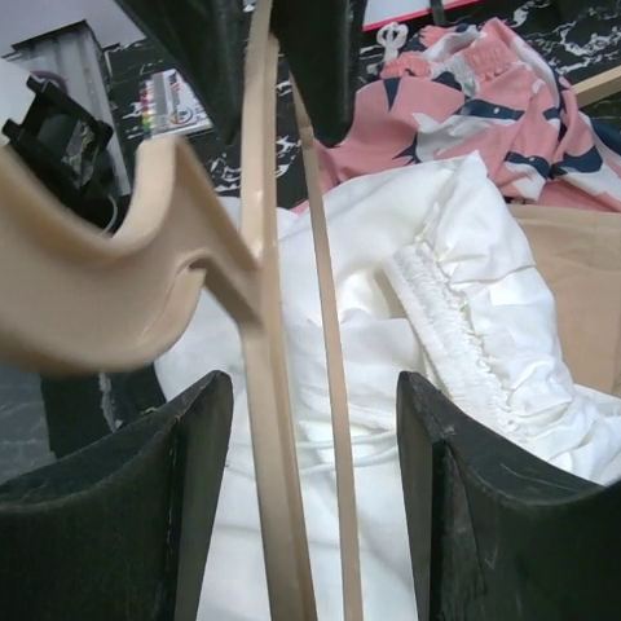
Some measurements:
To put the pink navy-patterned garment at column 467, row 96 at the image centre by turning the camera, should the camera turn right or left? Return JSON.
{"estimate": "right"}
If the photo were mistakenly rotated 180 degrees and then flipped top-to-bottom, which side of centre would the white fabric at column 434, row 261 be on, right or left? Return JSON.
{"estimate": "left"}
